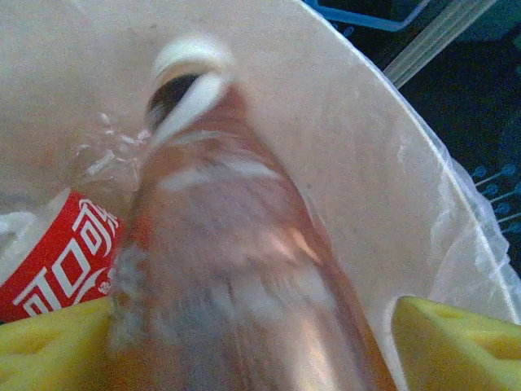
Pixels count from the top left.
Suppose the white cap at column 194, row 52 stays put and the red-labelled bottle at column 61, row 261 gets nudged toward it. Seen from the camera, does the red-labelled bottle at column 61, row 261 slide right or left?
(A) right
(B) left
(A) right

In 'from the camera, the red-labelled bottle at column 61, row 261 is on the ___ of the white cap at column 194, row 52', which option is correct, right or left?
(A) right
(B) left
(B) left

If the image is revealed gradually from the bottom up, which of the white cap at column 194, row 52 or the red-labelled bottle at column 61, row 261 appears last?
(A) the white cap
(B) the red-labelled bottle
(A) the white cap

